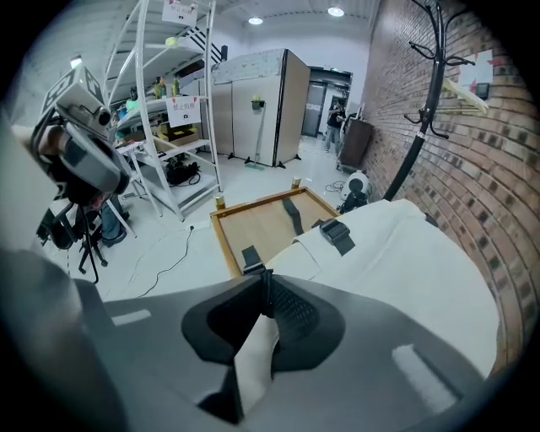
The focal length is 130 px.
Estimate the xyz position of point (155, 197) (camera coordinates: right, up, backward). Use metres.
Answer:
(-1.442, 0.199, -1.298)

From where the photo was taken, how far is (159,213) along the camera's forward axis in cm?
109.3

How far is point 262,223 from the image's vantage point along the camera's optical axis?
28.5cm

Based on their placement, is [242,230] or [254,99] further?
[254,99]

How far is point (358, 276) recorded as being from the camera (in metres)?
0.11

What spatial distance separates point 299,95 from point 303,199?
233.4 centimetres

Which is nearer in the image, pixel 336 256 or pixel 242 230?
pixel 336 256

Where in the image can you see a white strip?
(254, 354)

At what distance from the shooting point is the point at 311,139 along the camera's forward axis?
4146 millimetres

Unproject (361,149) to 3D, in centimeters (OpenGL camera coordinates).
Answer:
(169.6, 117.4, -190.3)

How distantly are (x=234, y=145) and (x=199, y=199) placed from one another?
1418mm

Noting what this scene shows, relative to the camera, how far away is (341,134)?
283.0 cm

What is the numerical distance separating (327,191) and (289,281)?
1862 millimetres

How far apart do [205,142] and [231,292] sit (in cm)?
136.9

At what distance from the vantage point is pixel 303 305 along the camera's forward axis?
0.07 meters

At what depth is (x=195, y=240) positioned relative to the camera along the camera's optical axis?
96.1cm

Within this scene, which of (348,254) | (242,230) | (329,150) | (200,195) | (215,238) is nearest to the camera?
(348,254)

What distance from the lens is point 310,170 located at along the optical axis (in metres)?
2.21
